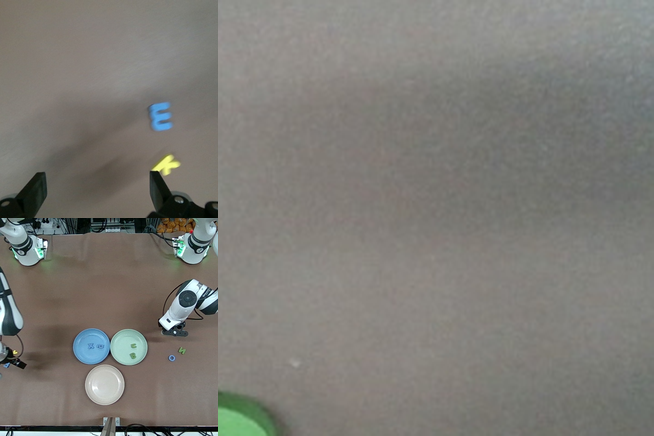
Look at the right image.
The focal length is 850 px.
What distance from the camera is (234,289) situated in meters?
0.15

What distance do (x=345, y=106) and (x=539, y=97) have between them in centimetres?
3.4

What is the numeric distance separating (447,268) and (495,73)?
3.6 centimetres

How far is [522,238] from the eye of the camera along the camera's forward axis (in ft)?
0.52

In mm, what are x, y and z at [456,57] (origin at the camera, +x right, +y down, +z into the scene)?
(3, -28, 151)

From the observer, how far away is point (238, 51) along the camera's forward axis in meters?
0.14

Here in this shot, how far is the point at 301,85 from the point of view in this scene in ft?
0.48

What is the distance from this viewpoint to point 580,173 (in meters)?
0.16

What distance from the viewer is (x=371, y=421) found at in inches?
6.19

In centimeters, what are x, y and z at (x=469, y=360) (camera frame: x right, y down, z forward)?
(0.6, 2.6, 15.8)

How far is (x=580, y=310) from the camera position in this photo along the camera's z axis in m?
0.16

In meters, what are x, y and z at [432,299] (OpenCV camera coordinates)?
(-0.001, 0.015, 0.156)

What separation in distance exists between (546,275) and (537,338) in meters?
0.01

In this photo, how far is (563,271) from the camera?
0.521 feet

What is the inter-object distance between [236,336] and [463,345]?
4.1cm

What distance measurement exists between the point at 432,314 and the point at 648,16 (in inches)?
2.51

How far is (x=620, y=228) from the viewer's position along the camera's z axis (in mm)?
159
